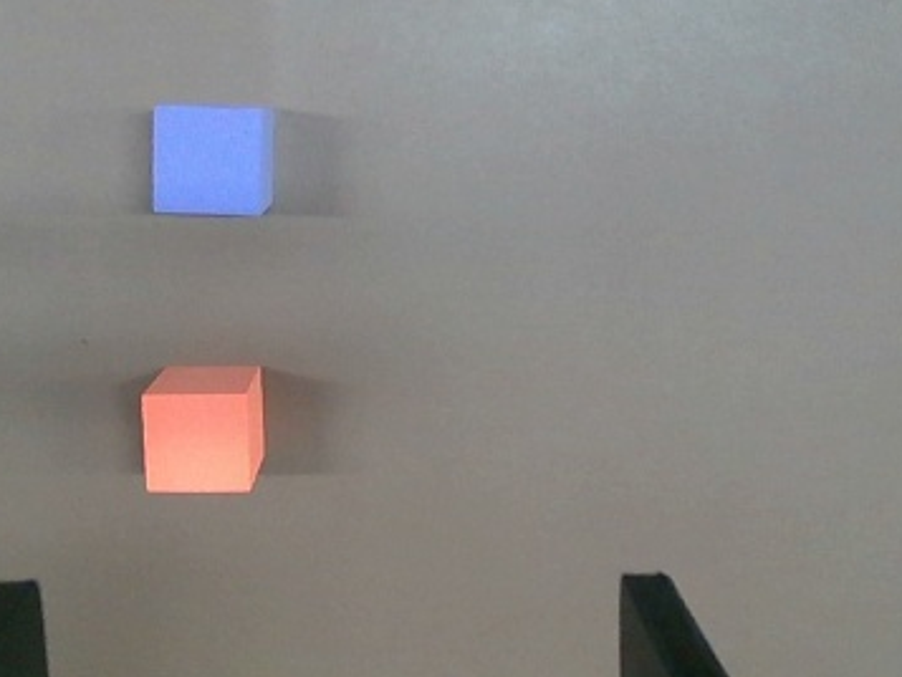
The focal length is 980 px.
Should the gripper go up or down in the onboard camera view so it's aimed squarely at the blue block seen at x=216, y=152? up
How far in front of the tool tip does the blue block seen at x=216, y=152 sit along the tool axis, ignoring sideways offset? around 39.0 centimetres
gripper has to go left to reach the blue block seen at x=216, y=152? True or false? true
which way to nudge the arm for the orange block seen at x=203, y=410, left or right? left
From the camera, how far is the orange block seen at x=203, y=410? around 56.9 centimetres
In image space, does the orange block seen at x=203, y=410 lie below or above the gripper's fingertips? above
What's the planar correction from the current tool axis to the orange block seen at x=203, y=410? left 9.9 centimetres, down 8.7 centimetres
